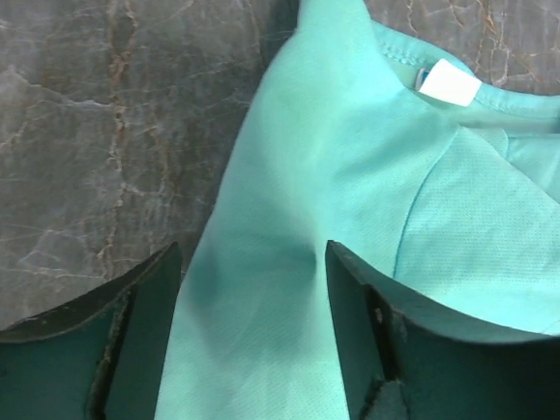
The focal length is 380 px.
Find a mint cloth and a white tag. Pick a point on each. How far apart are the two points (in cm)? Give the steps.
Mint cloth: pixel (440, 192), depth ≈ 17.3 cm
White tag: pixel (449, 84), depth ≈ 17.9 cm
Difference across the image ≈ 5.2 cm
Depth difference = 17.9 - 17.3 = 0.6 cm
Distance = √(difference across the image² + depth difference²) = √(5.2² + 0.6²) = 5.2 cm
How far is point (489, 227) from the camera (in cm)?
17.3
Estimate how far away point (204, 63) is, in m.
0.163
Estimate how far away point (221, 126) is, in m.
0.166
